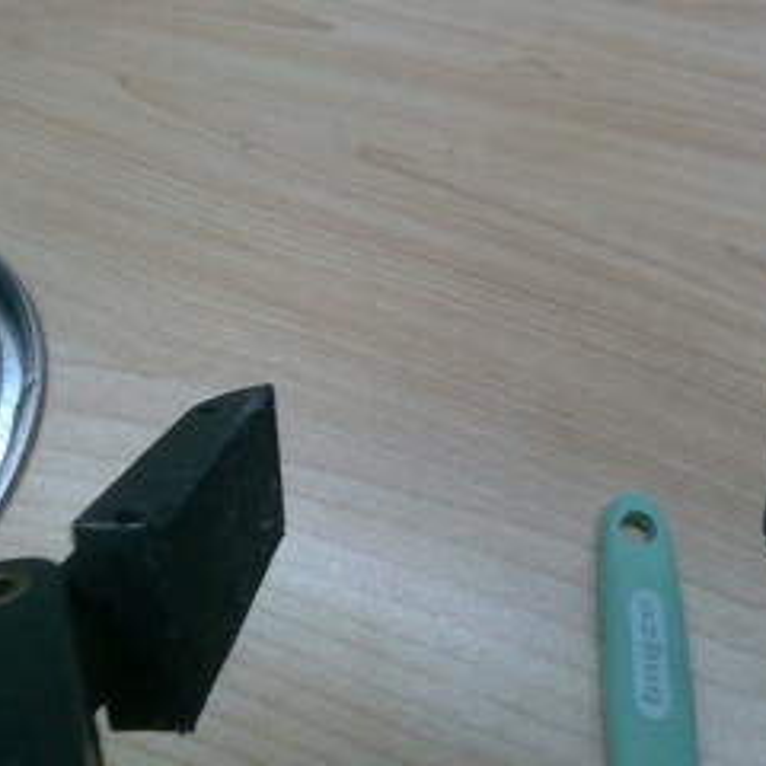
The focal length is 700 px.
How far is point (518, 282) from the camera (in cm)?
19.6
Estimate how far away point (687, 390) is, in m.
0.180
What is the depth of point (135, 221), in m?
0.206
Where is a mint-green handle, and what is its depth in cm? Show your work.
Pixel: (646, 662)
Endpoints: (605, 632), (685, 629)
Apparent size = √((685 − 605)² + (632 − 629)²) = 80 px
Real size ≈ 1.7 cm
Depth = focal length × real size ÷ apparent size = 700 × 1.7 ÷ 80 = 14.9 cm
